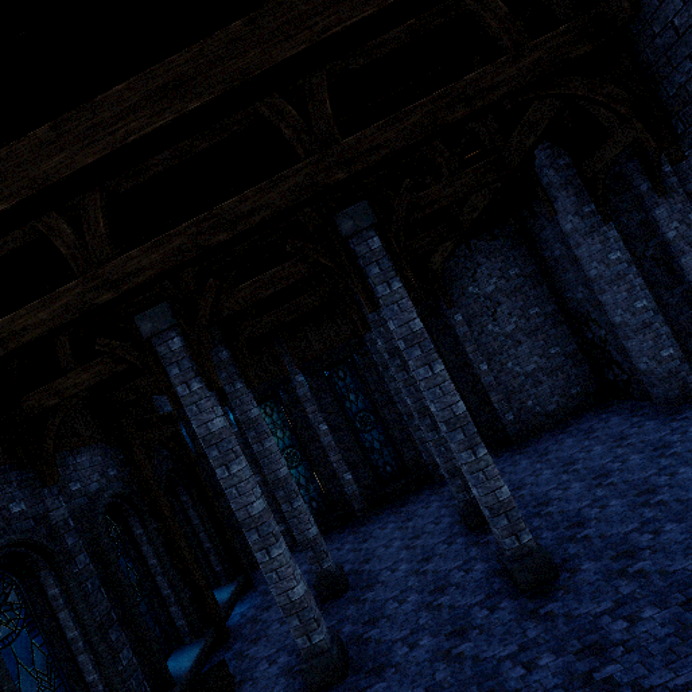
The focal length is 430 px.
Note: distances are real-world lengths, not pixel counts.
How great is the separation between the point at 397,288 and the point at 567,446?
8.56 m

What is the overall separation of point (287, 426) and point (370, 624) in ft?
27.2

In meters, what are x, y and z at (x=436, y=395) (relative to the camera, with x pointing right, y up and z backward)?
(1.57, -0.88, -7.56)

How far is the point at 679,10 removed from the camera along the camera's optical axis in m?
4.56

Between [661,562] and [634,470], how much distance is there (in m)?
3.53

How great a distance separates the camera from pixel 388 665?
22.5 feet

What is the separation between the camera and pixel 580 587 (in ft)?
22.1

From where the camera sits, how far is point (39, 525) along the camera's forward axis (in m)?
7.22

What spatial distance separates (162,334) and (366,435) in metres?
9.66

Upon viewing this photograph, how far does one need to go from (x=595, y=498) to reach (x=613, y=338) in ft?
21.2

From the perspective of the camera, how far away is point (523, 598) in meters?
7.08

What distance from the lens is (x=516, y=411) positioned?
15.3 m

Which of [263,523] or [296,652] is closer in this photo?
[263,523]

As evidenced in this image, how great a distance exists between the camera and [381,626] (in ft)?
26.4

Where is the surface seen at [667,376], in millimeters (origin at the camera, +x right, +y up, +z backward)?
(8674, -874, -12112)

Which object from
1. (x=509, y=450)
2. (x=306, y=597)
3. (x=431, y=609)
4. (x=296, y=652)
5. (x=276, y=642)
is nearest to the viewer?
(x=306, y=597)

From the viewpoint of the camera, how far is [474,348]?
50.6 ft

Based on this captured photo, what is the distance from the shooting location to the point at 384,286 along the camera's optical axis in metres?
7.75

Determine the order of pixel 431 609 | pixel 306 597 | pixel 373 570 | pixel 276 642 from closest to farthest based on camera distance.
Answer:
pixel 306 597, pixel 431 609, pixel 276 642, pixel 373 570

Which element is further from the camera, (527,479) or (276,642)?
(527,479)

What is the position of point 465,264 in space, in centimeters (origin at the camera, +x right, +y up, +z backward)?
(419, 283, -1578)

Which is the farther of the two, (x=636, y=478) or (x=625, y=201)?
(x=625, y=201)

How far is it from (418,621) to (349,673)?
1.53 meters
